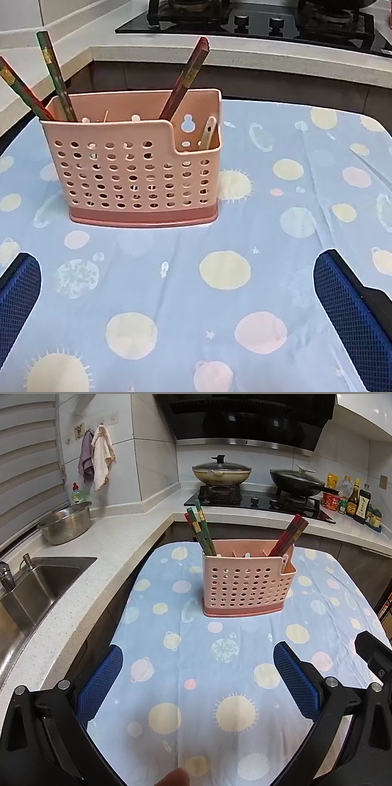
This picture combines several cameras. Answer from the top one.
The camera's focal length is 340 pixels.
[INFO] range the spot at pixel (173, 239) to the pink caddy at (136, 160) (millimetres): 105
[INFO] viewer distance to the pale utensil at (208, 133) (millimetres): 375
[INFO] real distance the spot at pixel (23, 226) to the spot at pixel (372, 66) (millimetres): 733
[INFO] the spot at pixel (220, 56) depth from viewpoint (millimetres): 698
